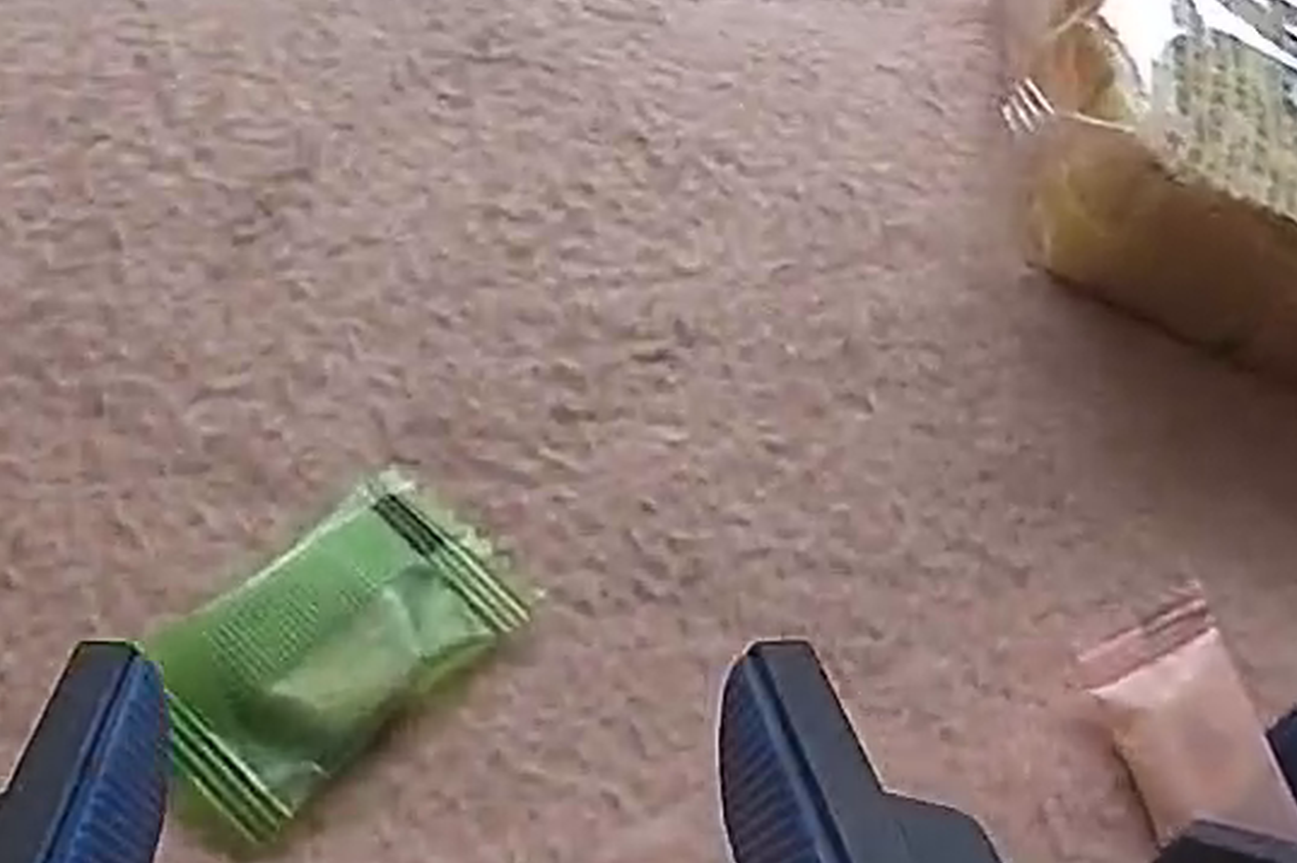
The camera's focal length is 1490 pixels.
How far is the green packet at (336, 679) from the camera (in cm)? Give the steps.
Actual span ≈ 2.2 cm
Edge pixels: (249, 576), (385, 736)
Span in the image = sqrt((385 - 249)^2 + (736 - 576)^2) = 210 px
Depth = focal length * actual span / span in the image = 1490 * 2.2 / 210 = 15.6 cm
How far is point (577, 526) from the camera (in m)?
0.172
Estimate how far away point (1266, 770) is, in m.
0.157
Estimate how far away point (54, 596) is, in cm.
15.2
